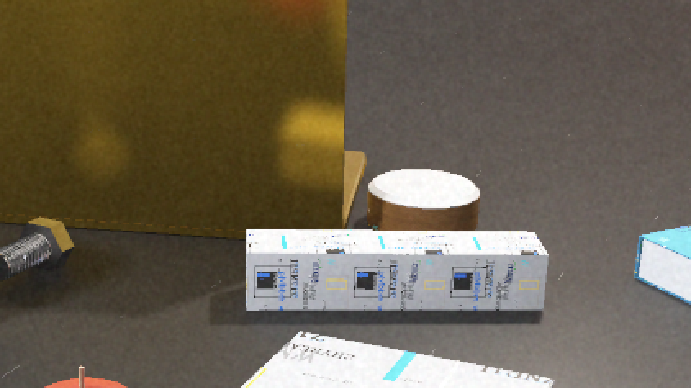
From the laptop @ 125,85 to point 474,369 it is 35.2 centimeters.
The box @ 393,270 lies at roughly 85.2 centimeters from the camera.
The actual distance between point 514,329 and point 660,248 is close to 14.2 centimeters.
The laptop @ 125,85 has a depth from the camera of 93.1 centimeters.
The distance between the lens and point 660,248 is 91.1 centimeters.
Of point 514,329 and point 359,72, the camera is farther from point 359,72.
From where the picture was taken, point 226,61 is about 91.5 centimeters away.
